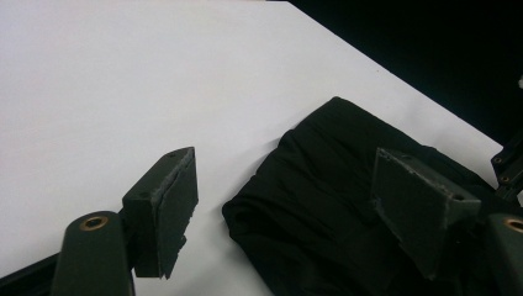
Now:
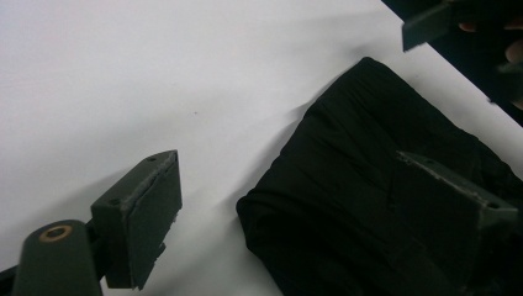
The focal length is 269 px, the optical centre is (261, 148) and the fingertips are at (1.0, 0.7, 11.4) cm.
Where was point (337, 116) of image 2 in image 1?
[303, 144]
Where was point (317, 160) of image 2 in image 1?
[285, 177]
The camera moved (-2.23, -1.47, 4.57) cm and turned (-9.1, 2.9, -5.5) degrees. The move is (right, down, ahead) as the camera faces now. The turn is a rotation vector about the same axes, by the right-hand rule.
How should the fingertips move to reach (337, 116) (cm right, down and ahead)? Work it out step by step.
Match in image 1: (303, 144)
Lens distortion: small
Without the rotation = (303, 144) rotated by (9.1, -2.9, 5.5) degrees = (292, 104)
Parallax in x = 292 − 337 = -45 px
Pixels from centre = 292 − 261 = 31 px
Depth = (focal length × move right − pixels from centre × move ahead) ÷ parallax = (269 × (-2.23) − 31 × 4.57) ÷ (-45) = (-599.87 − 141.67) ÷ (-45) = -741.54 ÷ (-45) = 16.5 cm
Right of the camera = (x − centre x) × depth ÷ focal length = (337 − 261) × 16.5 ÷ 269 = 4.7 cm
Down from the camera = (y − centre y) × depth ÷ focal length = (116 − 148) × 16.5 ÷ 269 = -2.0 cm
From the fingertips = (right, down, depth) − fingertips = (4.7, -2.0, 16.5) − (1.0, 0.7, 11.4) = (3.7, -2.7, 5.1) cm
Would the fingertips close on that exact spot? no
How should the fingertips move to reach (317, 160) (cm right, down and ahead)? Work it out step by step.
Match in image 1: (285, 177)
Lens distortion: small
Without the rotation = (285, 177) rotated by (9.1, -2.9, 5.5) degrees = (270, 136)
Parallax in x = 270 − 317 = -47 px
Pixels from centre = 270 − 261 = 9 px
Depth = (focal length × move right − pixels from centre × move ahead) ÷ parallax = (269 × (-2.23) − 9 × 4.57) ÷ (-47) = (-599.87 − 41.13) ÷ (-47) = -641 ÷ (-47) = 13.6 cm
Right of the camera = (x − centre x) × depth ÷ focal length = (317 − 261) × 13.6 ÷ 269 = 2.8 cm
Down from the camera = (y − centre y) × depth ÷ focal length = (160 − 148) × 13.6 ÷ 269 = 0.6 cm
From the fingertips = (right, down, depth) − fingertips = (2.8, 0.6, 13.6) − (1.0, 0.7, 11.4) = (1.8, -0.1, 2.2) cm
Would the fingertips close on that exact spot? no
